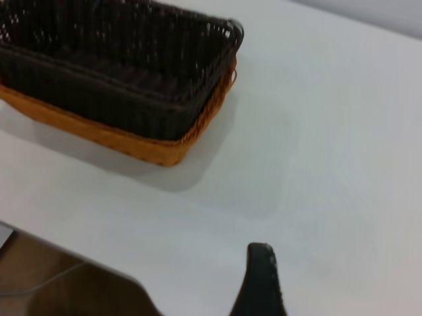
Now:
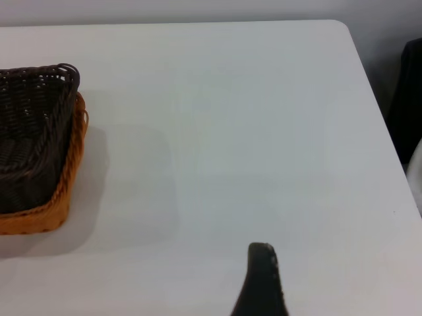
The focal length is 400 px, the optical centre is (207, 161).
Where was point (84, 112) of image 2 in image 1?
[234, 72]
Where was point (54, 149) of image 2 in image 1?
[203, 95]
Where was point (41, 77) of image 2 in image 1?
[208, 25]
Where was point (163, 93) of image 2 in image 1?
[306, 80]
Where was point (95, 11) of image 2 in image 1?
out of view
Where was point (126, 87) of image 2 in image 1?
[273, 62]
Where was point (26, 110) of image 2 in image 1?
[181, 52]
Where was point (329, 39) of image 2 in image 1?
out of view
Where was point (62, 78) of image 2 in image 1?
[227, 33]
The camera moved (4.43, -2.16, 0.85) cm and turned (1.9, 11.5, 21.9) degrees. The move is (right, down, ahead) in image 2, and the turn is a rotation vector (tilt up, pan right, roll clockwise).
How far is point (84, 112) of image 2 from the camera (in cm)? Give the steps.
In image 1: (234, 72)
Lens distortion: small
Without the rotation = (234, 72) rotated by (-1.9, -11.5, -21.9) degrees = (122, 96)
Shift in x = 122 - 84 = 38 px
Pixels from centre = 122 - 207 = -85 px
Depth = (focal length * move right - pixels from centre * move ahead) / shift = (400 * 4.43 - (-85) * 0.85) / 38 = (1772 - (-72.25)) / 38 = 1844.25 / 38 = 48.5 cm
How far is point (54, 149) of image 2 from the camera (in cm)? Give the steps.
In image 1: (203, 95)
Lens distortion: small
Without the rotation = (203, 95) rotated by (-1.9, -11.5, -21.9) degrees = (101, 128)
Shift in x = 101 - 54 = 47 px
Pixels from centre = 101 - 207 = -106 px
Depth = (focal length * move right - pixels from centre * move ahead) / shift = (400 * 4.43 - (-106) * 0.85) / 47 = (1772 - (-90.1)) / 47 = 1862.1 / 47 = 39.6 cm
